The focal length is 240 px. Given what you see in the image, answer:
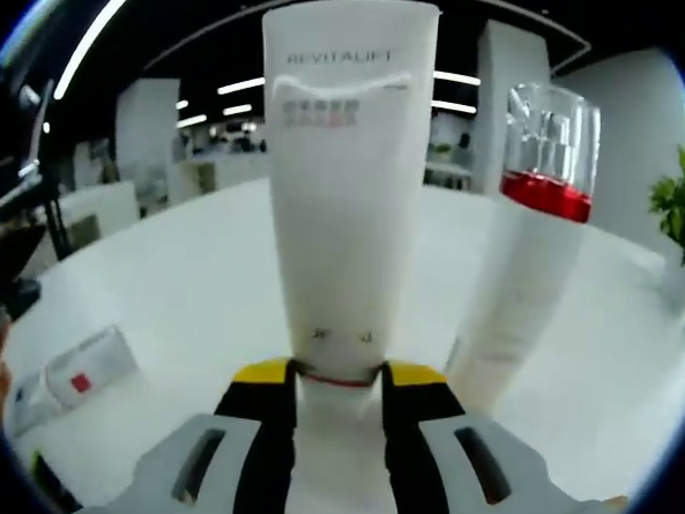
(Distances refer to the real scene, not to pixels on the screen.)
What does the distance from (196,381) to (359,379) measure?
0.114 meters

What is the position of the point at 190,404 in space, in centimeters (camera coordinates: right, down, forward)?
(-9.5, 9.3, 11.0)

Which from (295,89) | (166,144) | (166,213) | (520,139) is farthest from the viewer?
(166,144)

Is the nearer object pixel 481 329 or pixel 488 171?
pixel 481 329

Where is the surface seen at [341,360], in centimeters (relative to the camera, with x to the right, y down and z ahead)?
(0.0, 4.2, 9.3)

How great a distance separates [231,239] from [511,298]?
1.165ft

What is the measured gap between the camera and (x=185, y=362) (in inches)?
5.53

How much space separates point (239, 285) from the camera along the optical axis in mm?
237

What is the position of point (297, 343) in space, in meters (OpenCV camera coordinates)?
(-0.018, 0.036, 0.095)

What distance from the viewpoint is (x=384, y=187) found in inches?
2.43

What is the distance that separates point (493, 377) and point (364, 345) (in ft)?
0.231

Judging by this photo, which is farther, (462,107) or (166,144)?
(462,107)

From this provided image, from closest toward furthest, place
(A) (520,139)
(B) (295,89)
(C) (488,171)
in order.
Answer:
(B) (295,89) → (A) (520,139) → (C) (488,171)

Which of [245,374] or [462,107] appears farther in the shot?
[462,107]

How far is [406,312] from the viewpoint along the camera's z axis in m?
0.210

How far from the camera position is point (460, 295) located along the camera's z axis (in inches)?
9.17

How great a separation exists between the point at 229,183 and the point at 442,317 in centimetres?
290.1

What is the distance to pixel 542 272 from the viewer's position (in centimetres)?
6.8

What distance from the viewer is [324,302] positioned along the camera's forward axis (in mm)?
79

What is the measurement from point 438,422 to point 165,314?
0.759 feet

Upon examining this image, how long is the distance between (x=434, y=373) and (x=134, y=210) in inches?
84.71

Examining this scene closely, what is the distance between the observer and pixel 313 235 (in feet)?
0.224

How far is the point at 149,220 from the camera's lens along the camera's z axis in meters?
0.435
